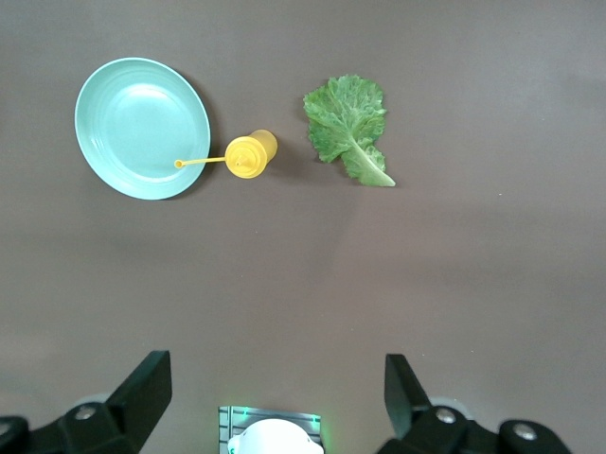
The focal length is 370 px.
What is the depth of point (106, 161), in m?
0.55
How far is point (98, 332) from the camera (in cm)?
66.6
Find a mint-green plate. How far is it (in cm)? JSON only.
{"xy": [142, 120], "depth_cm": 53.9}
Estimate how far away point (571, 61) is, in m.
0.49
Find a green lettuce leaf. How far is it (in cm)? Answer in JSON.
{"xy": [346, 113], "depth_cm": 51.1}
